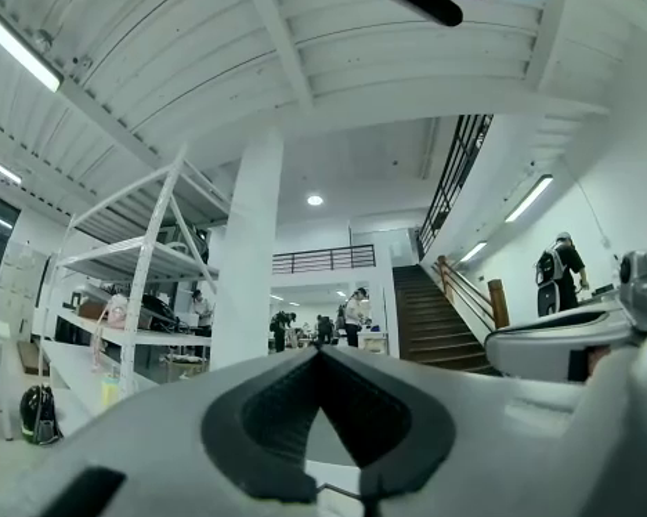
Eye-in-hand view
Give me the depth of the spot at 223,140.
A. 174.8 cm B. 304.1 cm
A
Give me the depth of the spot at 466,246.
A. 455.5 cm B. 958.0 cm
A
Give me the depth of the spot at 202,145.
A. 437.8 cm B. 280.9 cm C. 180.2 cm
C
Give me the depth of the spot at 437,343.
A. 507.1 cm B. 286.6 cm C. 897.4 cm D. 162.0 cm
B
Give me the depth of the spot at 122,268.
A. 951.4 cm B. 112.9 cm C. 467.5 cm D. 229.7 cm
B
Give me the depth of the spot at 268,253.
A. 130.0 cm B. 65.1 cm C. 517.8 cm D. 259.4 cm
A
